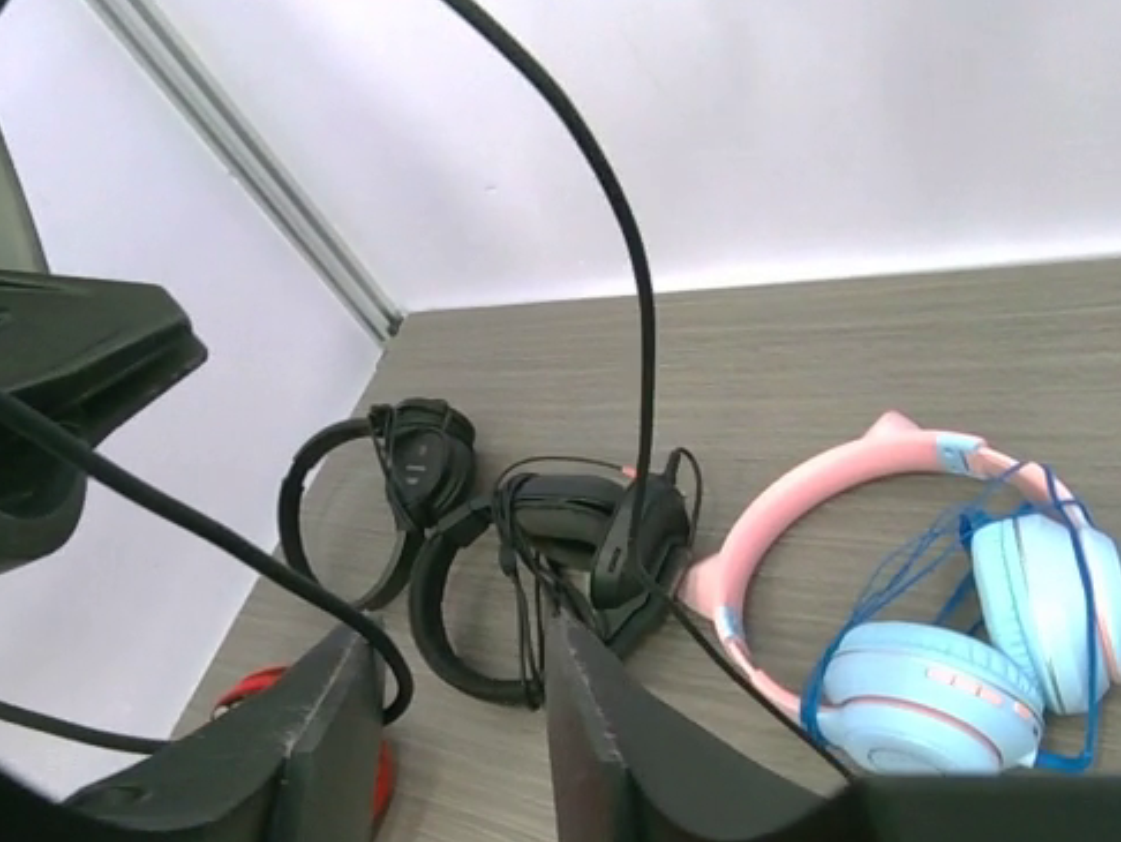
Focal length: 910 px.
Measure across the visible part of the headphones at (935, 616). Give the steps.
Real size ≈ 16.5 cm
Endpoints: (823, 740), (1058, 482)
Size in pixels = √((1058 − 823)² + (740 − 482)²) = 349 px
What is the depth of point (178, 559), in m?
0.78
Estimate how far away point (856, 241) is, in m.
0.61
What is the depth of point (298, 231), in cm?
83.1
